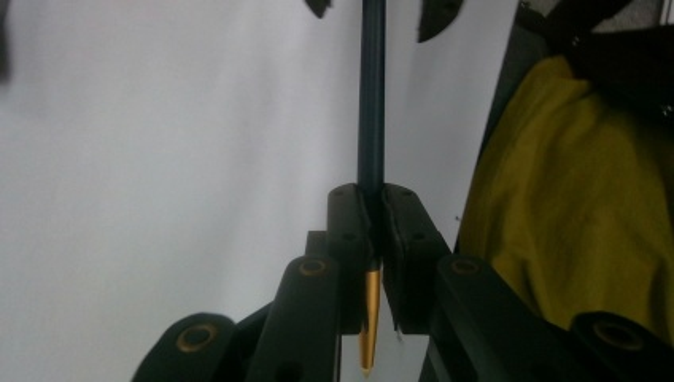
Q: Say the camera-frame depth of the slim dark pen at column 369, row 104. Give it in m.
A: 0.090 m.
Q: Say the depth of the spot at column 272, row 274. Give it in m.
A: 0.152 m.
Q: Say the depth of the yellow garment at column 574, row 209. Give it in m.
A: 0.229 m.
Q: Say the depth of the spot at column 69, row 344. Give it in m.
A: 0.137 m.
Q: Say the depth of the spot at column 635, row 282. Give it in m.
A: 0.208 m.
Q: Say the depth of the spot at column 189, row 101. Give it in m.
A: 0.150 m.
